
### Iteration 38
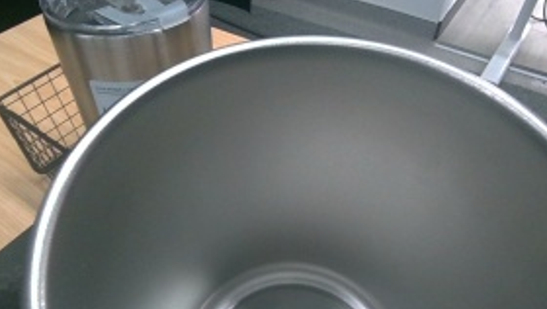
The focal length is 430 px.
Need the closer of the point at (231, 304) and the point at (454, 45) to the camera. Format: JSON {"value": "point at (231, 304)"}

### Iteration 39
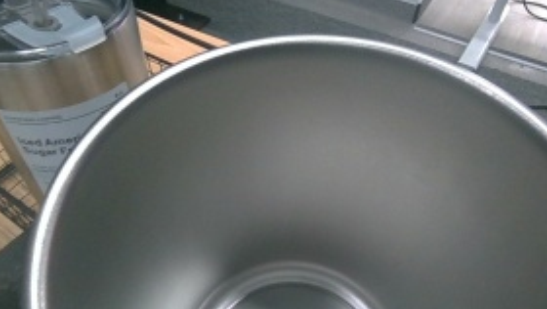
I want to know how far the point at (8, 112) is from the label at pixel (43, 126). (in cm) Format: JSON {"value_cm": 1.6}
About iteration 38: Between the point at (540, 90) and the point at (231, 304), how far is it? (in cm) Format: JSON {"value_cm": 174.3}
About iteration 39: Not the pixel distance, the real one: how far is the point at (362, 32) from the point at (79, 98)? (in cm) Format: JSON {"value_cm": 161.6}
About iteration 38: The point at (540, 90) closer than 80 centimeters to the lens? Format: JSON {"value": false}
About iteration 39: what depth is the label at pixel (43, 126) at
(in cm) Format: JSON {"value_cm": 19.9}
